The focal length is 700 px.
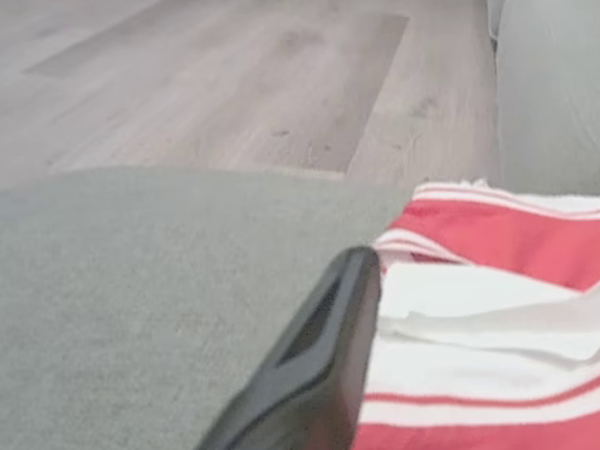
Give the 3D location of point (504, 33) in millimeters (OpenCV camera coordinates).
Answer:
(384, -374, 1294)

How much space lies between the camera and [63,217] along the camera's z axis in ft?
1.24

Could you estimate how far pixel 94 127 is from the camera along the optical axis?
4.570ft

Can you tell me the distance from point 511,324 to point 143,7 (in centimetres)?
207.6

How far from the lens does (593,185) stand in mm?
536

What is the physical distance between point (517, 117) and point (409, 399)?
2.339 feet

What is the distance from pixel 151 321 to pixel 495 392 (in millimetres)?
137

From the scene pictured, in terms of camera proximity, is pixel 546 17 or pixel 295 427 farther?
pixel 546 17

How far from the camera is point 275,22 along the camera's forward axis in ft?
6.87

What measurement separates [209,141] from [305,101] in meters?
0.28

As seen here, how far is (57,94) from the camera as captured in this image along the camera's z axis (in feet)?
5.05

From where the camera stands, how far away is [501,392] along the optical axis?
215mm

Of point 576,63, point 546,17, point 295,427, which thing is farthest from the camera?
point 546,17

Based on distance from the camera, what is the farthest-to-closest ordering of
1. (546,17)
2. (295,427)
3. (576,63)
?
(546,17), (576,63), (295,427)

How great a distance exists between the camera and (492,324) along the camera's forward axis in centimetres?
24.0

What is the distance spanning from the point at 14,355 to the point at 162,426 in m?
0.07

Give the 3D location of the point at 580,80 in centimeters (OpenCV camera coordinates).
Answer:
(28.5, -15.3, 67.7)

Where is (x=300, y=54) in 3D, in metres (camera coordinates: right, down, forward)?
(0.003, -0.434, 1.837)

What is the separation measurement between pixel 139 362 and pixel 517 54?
904 mm

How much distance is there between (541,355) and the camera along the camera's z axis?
22.7cm

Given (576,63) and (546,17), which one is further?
(546,17)

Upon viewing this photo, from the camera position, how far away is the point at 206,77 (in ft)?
5.41
